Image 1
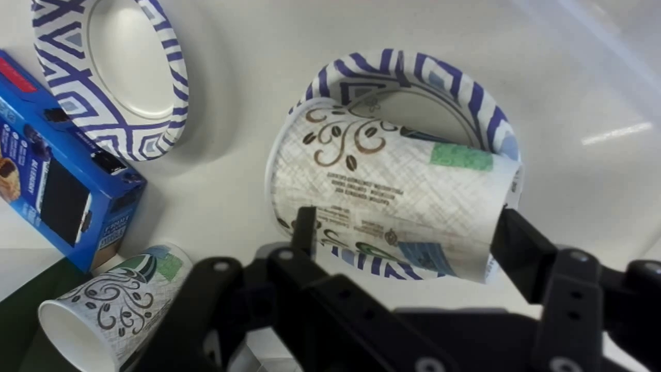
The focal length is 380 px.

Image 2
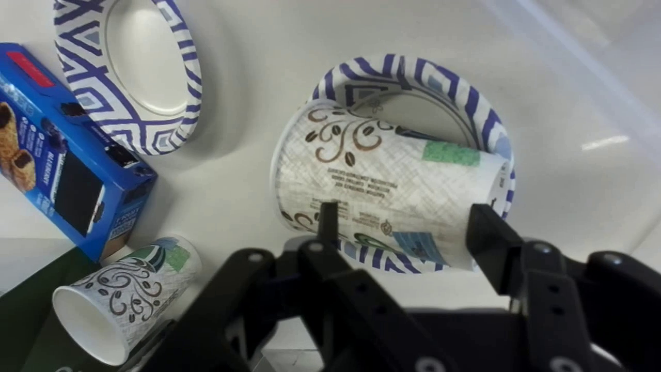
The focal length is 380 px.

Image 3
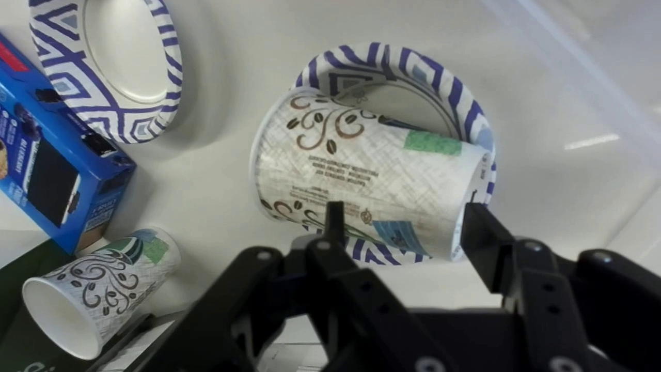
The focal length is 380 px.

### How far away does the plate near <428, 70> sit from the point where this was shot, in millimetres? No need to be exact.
About 203 millimetres

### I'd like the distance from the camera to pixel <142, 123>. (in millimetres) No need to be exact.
About 316 millimetres

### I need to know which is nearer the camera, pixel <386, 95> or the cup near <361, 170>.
The cup near <361, 170>

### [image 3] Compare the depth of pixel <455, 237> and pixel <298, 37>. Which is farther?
Pixel <298, 37>

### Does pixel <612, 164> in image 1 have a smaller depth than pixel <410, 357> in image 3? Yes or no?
No

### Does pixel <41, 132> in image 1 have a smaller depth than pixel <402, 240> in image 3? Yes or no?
No

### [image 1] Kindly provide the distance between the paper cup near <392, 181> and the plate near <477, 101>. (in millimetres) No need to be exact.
About 65 millimetres

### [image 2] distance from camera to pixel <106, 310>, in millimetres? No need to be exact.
About 320 millimetres

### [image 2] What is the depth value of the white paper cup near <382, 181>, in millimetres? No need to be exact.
About 183 millimetres

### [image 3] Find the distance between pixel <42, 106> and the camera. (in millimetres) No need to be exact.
About 355 millimetres

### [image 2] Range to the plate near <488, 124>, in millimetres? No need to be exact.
About 205 millimetres

